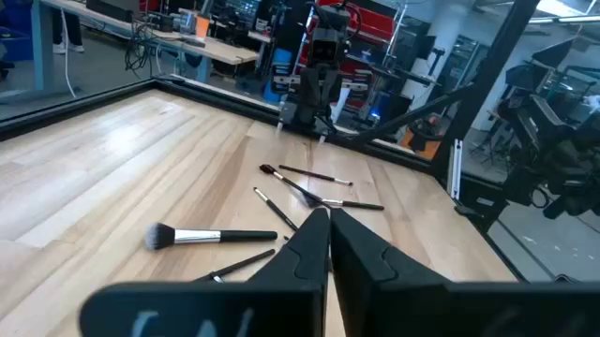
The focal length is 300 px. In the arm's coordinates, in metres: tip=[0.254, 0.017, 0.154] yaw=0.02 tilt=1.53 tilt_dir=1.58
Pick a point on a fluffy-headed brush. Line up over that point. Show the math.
Fluffy-headed brush: at (211, 237)
Spot straight below the gripper: below the picture
Gap right in the picture ≈ -0.064 m
Gap up in the picture ≈ 0.178 m
Picture right, in the arm's axes = (cos(yaw), sin(yaw)) = (cos(0.02), sin(0.02)) = (1.000, 0.020)
Picture up, in the arm's axes = (-sin(yaw), cos(yaw)) = (-0.020, 1.000)
Move = gap right × picture right + gap up × picture up = -0.064 × (1.000, 0.020) + 0.178 × (-0.020, 1.000) = (-0.068, 0.177) m
New position = tip + move = (0.254, 0.017) + (-0.068, 0.177) = (0.186, 0.194) m
Distance to move = √((-0.068)² + 0.177²) = 0.190 m
Lined up before moving (within 0.02 m)? 0.190 ≥ 0.02, so no
